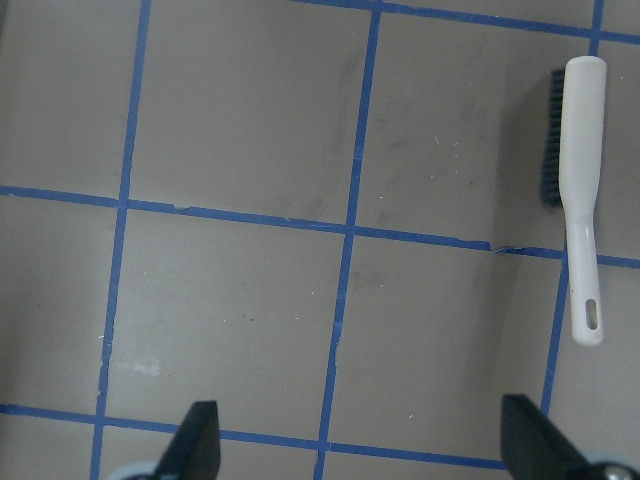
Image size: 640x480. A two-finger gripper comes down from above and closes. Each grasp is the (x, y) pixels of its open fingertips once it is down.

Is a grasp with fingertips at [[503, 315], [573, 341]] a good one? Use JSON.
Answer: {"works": false, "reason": "finger_hits_object"}

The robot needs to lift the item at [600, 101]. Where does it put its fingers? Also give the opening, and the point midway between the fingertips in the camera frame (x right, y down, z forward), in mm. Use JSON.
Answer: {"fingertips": [[529, 193], [606, 196]], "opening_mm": 80, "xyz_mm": [251, -48, 471]}

